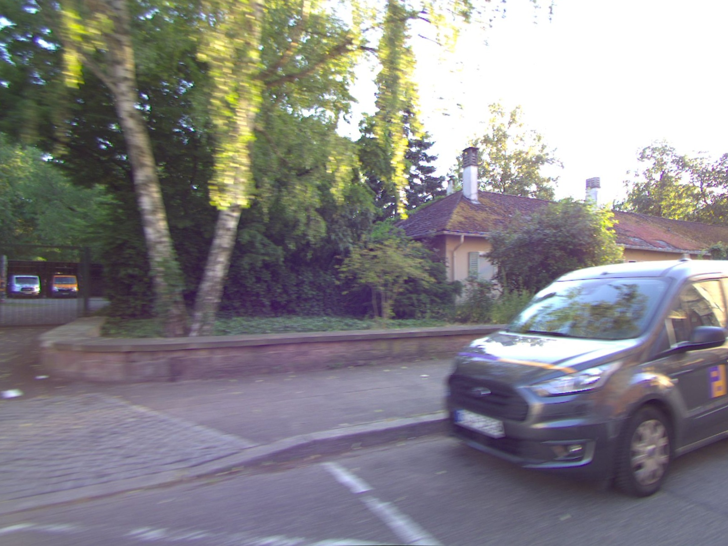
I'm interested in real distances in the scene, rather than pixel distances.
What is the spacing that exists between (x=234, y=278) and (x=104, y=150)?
482 centimetres

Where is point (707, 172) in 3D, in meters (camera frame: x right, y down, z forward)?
(31.29, -8.82, 39.07)

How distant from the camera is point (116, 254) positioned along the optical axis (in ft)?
40.1

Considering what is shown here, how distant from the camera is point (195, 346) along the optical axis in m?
6.36

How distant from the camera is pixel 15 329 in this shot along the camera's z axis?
1101cm

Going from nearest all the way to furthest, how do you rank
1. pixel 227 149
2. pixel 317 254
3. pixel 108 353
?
pixel 227 149
pixel 108 353
pixel 317 254

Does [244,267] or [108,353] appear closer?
[108,353]

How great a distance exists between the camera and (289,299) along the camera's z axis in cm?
1459

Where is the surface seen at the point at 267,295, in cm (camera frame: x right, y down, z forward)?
(-303, 71, 1438)

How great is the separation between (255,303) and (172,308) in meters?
6.74

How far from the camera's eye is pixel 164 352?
20.3 ft

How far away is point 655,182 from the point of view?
43.4 metres

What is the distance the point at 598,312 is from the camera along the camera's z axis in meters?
5.30

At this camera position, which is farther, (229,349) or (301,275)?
(301,275)

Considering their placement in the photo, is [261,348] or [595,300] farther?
[261,348]

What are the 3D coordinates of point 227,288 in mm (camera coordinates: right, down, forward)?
(-4069, 457, 13688)

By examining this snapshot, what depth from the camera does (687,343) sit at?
346cm

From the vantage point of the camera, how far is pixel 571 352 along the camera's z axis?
330 cm

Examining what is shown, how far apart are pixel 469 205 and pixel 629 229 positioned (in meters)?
11.0

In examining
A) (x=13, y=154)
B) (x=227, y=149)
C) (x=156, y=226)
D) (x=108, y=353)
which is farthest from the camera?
(x=13, y=154)

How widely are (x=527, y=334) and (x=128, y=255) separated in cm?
1135

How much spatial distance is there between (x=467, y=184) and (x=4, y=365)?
18.9 m

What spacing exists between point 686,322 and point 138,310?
12.6 metres
